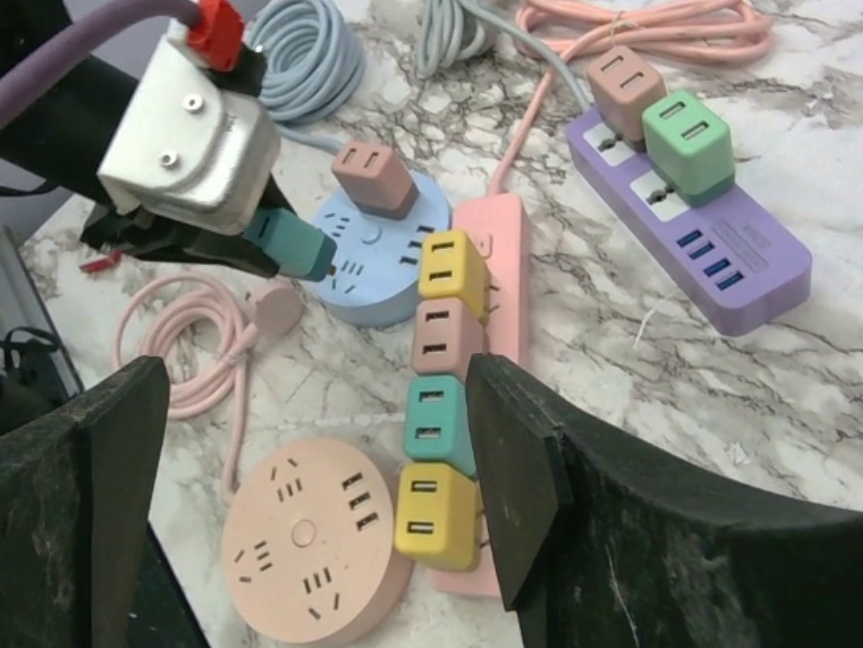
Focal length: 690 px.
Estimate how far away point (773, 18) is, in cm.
42.8
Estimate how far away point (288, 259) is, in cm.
37.2
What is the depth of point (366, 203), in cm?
45.0
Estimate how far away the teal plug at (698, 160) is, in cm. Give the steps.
Real span: about 5.6 cm
Edges: (661, 100), (720, 194)
Apparent span = sqrt((720 - 661)^2 + (194 - 100)^2) = 111 px
Depth = focal length * real span / apparent span = 690 * 5.6 / 111 = 34.8 cm
